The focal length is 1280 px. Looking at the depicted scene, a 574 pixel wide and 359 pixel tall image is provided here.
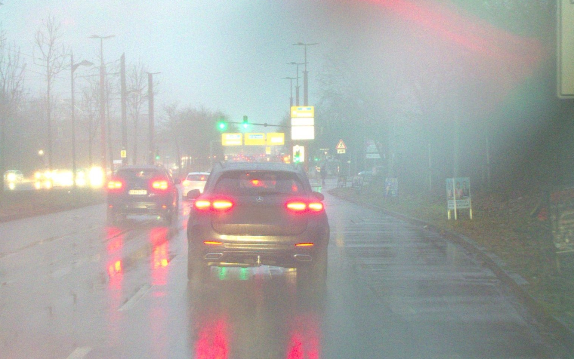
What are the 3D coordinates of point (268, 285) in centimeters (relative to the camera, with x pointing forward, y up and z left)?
(1593, -131, 23)

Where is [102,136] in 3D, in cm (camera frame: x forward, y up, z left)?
(7690, 255, 1111)

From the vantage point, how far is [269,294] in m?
16.0

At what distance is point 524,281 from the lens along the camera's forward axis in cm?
1678

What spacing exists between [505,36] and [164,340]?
19.3 ft

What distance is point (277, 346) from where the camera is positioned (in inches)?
626

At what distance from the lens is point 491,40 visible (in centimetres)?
1682

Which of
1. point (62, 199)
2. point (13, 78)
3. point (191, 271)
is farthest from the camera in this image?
point (62, 199)

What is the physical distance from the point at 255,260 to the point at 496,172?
3.43m

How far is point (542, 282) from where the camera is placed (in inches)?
658

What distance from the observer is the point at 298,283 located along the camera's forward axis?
1588cm

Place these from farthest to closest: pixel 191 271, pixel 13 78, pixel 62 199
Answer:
pixel 62 199
pixel 13 78
pixel 191 271

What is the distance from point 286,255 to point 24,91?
2788cm

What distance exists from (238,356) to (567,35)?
5890 millimetres

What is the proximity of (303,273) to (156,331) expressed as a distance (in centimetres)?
196

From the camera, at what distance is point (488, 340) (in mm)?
16610

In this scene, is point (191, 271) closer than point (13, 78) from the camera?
Yes

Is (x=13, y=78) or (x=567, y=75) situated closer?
(x=567, y=75)

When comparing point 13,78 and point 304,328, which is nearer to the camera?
point 304,328

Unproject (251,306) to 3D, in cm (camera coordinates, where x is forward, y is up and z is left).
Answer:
(1595, -158, 44)

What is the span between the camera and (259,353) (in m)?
16.0

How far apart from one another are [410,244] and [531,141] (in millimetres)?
2241

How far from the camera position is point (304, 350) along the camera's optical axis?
1598 cm
